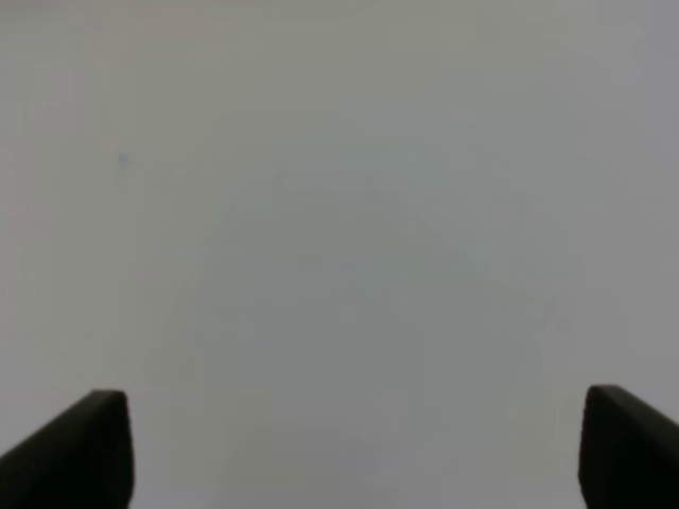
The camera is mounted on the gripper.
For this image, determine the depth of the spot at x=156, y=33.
0.408 m.
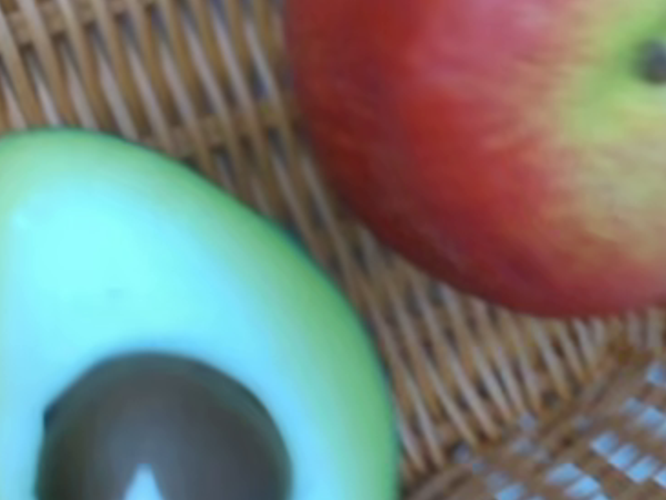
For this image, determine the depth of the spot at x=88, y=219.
0.141 m.
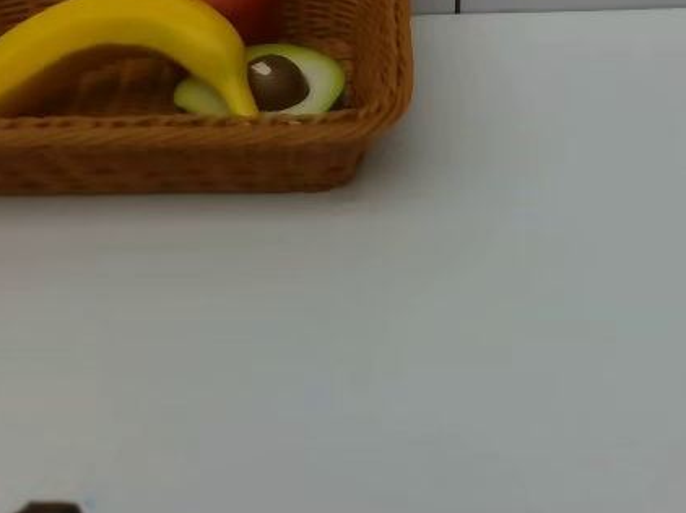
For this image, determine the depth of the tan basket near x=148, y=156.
0.485 m.
